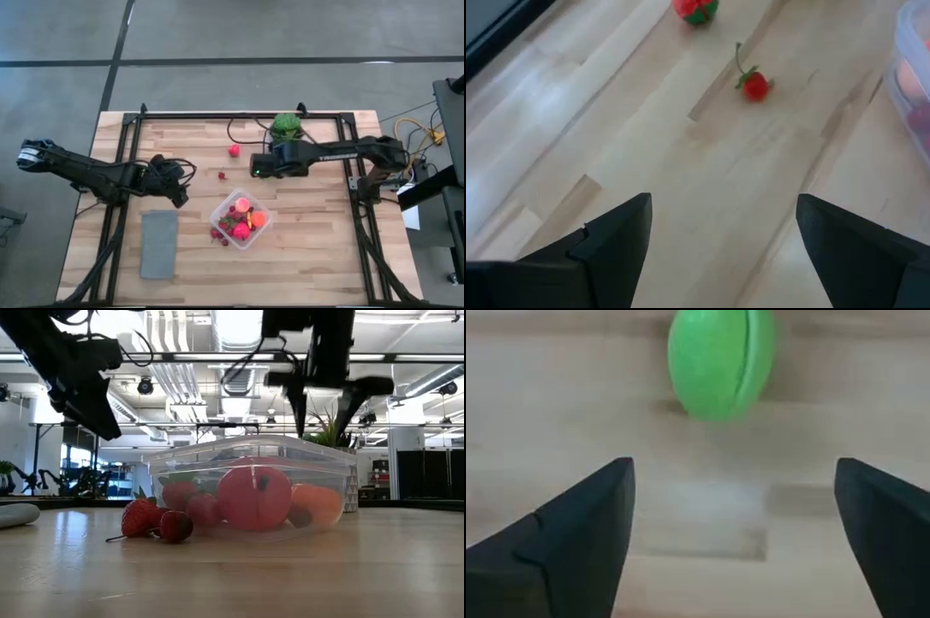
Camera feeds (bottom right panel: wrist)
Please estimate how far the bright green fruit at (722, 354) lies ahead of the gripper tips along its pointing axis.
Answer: 85 millimeters
